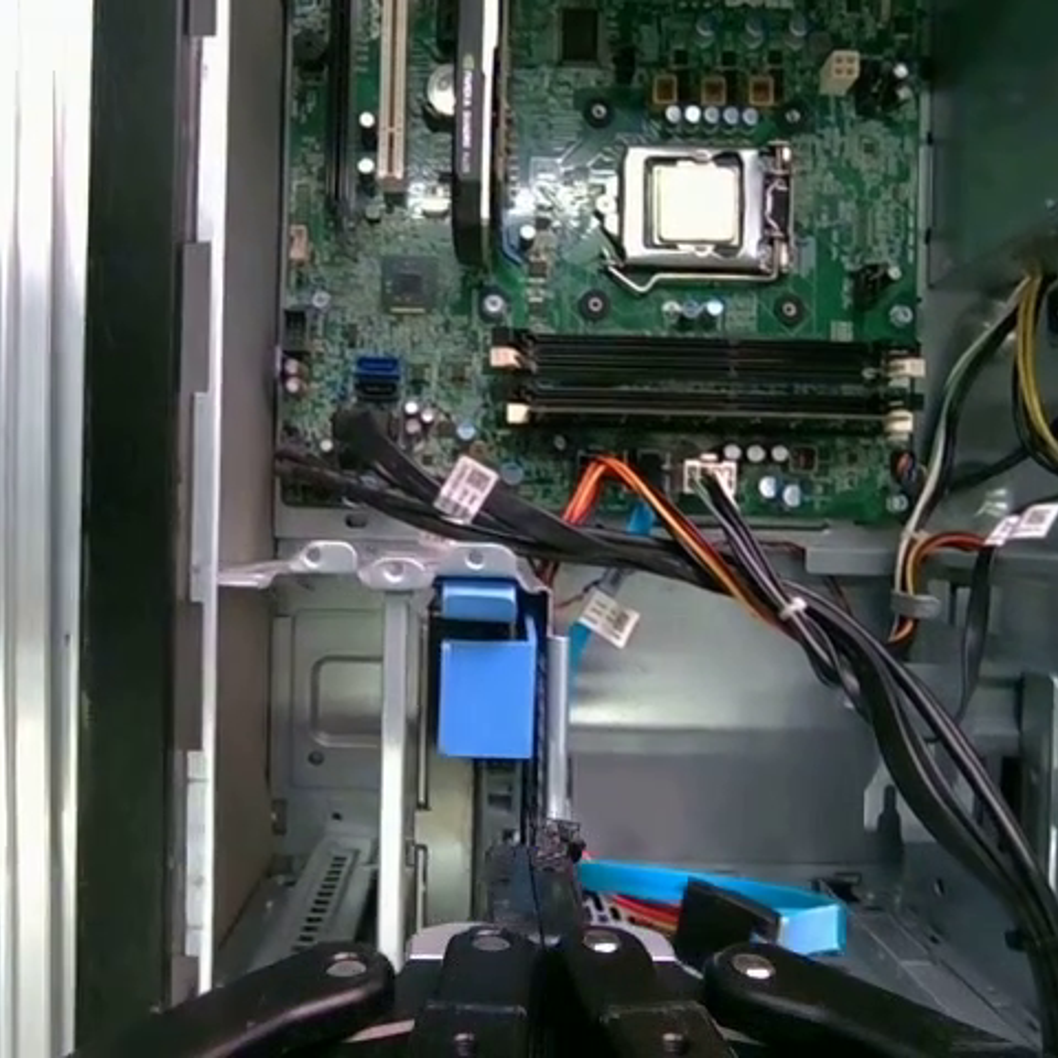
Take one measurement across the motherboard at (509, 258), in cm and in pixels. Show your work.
True span ~ 24.3 cm
Edge pixels: (286, 257), (916, 261)
Span in pixels = sqrt((916 - 286)**2 + (261 - 257)**2) = 630 px
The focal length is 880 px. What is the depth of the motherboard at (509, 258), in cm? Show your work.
Distance = focal length * true span / span in pixels = 880 * 24.3 / 630 = 33.9 cm
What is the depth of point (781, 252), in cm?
33.2
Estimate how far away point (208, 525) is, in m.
0.18
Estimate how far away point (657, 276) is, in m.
0.33
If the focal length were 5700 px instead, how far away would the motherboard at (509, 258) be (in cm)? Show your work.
Distance = focal length * true span / span in pixels = 5700 * 24.3 / 630 = 219.9 cm
